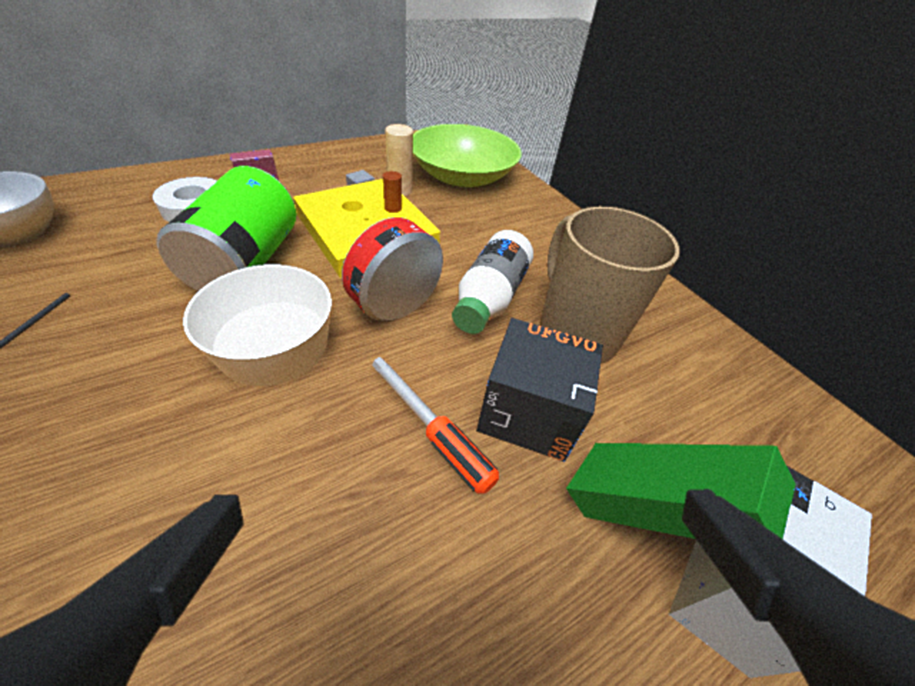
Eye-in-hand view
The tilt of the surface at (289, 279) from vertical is 11 degrees.
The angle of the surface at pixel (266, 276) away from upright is 11 degrees.
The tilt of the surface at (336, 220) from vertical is 90 degrees.
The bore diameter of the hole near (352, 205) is 0.9in.
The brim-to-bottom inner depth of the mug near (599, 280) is 3.9in.
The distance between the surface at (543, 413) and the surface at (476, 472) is 2.2in.
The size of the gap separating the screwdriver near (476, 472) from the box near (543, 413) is 0.5in.
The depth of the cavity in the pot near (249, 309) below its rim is 1.4in.
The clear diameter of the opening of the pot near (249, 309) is 3.9in.
